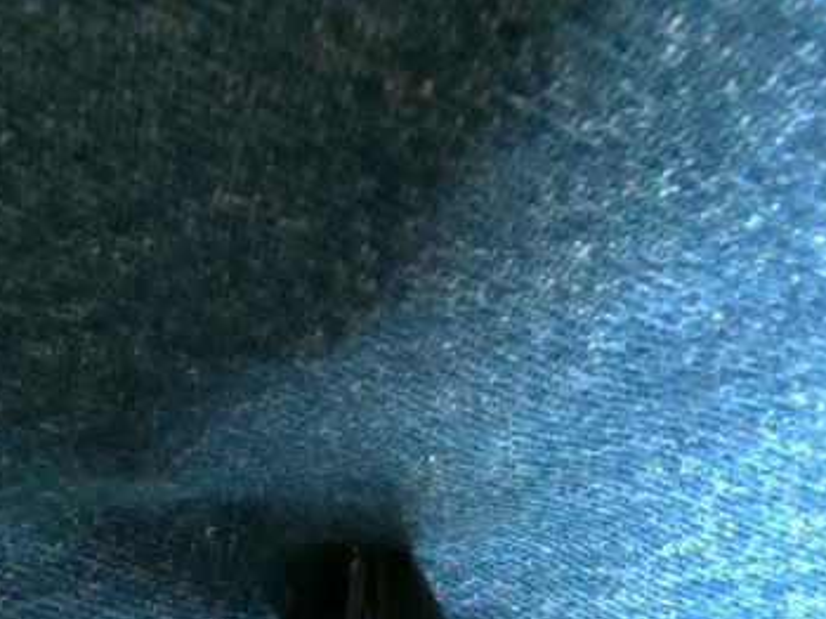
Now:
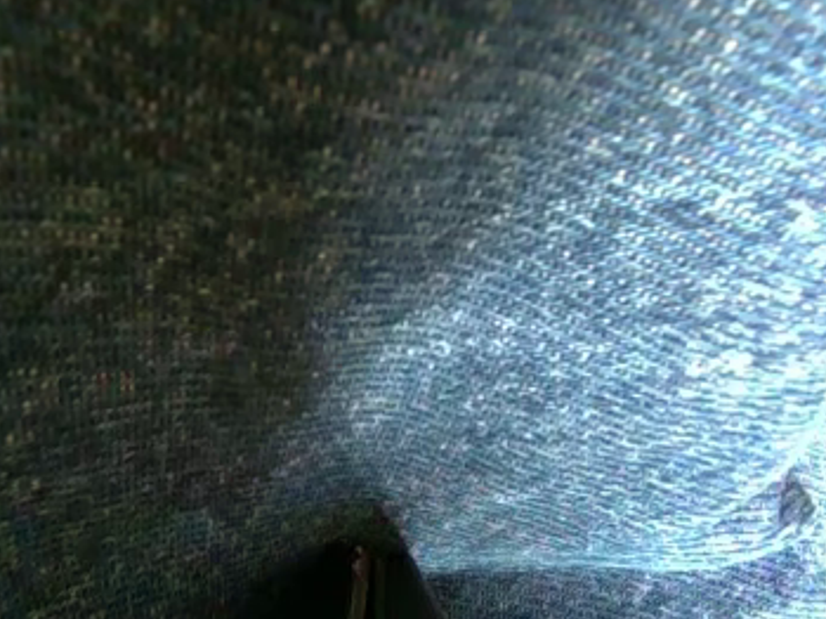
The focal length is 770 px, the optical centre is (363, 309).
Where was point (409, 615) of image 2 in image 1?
on the gripper
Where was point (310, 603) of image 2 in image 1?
on the gripper
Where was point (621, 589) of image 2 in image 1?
out of view
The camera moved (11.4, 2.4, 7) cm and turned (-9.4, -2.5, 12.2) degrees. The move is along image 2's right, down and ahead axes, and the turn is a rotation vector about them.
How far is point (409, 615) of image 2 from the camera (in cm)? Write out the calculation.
Match in image 1: it moves with the camera, so can't triangulate
Estimated depth: about 7.2 cm
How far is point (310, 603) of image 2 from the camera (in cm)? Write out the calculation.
Match in image 1: it moves with the camera, so can't triangulate
Estimated depth: about 7.6 cm
